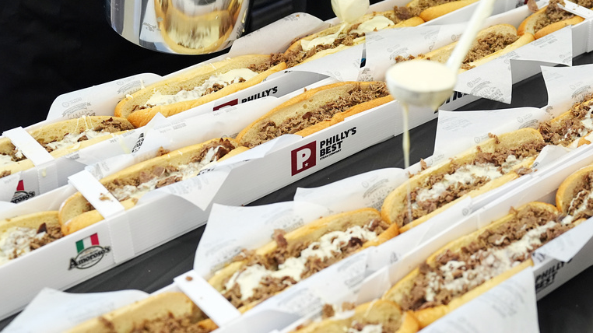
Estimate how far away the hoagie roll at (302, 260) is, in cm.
132.8
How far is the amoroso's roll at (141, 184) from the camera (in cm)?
147.7
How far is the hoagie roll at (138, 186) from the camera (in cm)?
147.7
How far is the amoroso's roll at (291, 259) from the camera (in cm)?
132.8
